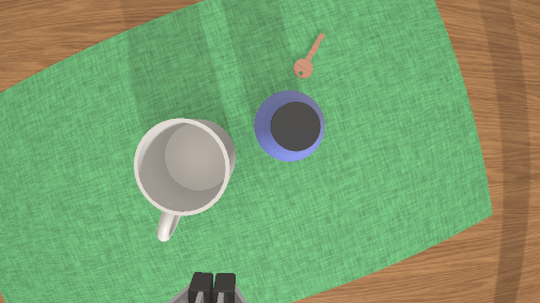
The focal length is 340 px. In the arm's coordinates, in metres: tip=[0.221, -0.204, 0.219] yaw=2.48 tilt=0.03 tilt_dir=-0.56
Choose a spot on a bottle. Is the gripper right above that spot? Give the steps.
Bottle: pixel (289, 125)
Where the gripper would land: (238, 189)
Error right in the picture ≈ 0.036 m
Error up in the picture ≈ 0.063 m
Picture right, in the arm's axes = (cos(yaw), sin(yaw)) = (cos(2.48), sin(2.48)) = (-0.789, 0.614)
Picture up, in the arm's axes = (-sin(yaw), cos(yaw)) = (-0.614, -0.789)
Move = error right · picture right + error up · picture up = 0.036 · (-0.789, 0.614) + 0.063 · (-0.614, -0.789) = (-0.067, -0.028) m
Goal = tip + move = (0.221, -0.204) + (-0.067, -0.028) = (0.154, -0.232) m
Distance to move = √((-0.067)² + (-0.028)²) = 0.073 m
Lined up (within 0.02 m)? 0.073 ≥ 0.02, so no
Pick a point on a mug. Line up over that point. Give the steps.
Mug: pixel (183, 168)
Where the gripper would land: (238, 189)
Error right in the picture ≈ -0.052 m
Error up in the picture ≈ 0.020 m
Picture right, in the arm's axes = (cos(yaw), sin(yaw)) = (cos(2.48), sin(2.48)) = (-0.789, 0.614)
Picture up, in the arm's axes = (-sin(yaw), cos(yaw)) = (-0.614, -0.789)
Move = error right · picture right + error up · picture up = -0.052 · (-0.789, 0.614) + 0.020 · (-0.614, -0.789) = (0.029, -0.048) m
Goal = tip + move = (0.221, -0.204) + (0.029, -0.048) = (0.250, -0.252) m
Distance to move = √(0.029² + (-0.048)²) = 0.056 m
Lined up before moving (within 0.02 m)? 0.056 ≥ 0.02, so no
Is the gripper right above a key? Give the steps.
Key: pixel (305, 62)
Where the gripper would land: (238, 189)
Error right in the picture ≈ 0.063 m
Error up in the picture ≈ 0.123 m
Picture right, in the arm's axes = (cos(yaw), sin(yaw)) = (cos(2.48), sin(2.48)) = (-0.789, 0.614)
Picture up, in the arm's axes = (-sin(yaw), cos(yaw)) = (-0.614, -0.789)
Move = error right · picture right + error up · picture up = 0.063 · (-0.789, 0.614) + 0.123 · (-0.614, -0.789) = (-0.125, -0.058) m
Goal = tip + move = (0.221, -0.204) + (-0.125, -0.058) = (0.096, -0.262) m
Distance to move = √((-0.125)² + (-0.058)²) = 0.138 m
Lined up (within 0.02 m)? 0.138 ≥ 0.02, so no
